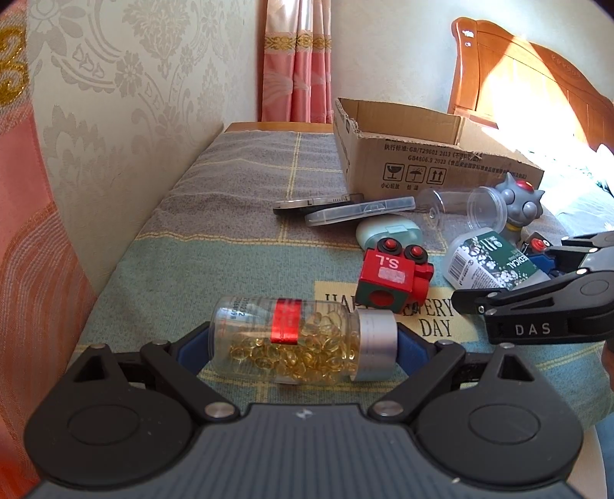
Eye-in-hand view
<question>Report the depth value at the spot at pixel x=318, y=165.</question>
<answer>372 millimeters</answer>
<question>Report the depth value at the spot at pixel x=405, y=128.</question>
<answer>464 millimeters</answer>
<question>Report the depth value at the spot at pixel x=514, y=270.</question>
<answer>170 millimeters</answer>
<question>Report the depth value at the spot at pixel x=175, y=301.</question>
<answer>193 millimeters</answer>
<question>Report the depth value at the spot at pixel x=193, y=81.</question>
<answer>338 millimeters</answer>
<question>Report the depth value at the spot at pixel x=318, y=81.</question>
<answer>969 millimeters</answer>
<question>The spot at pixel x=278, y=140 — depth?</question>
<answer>427 millimeters</answer>
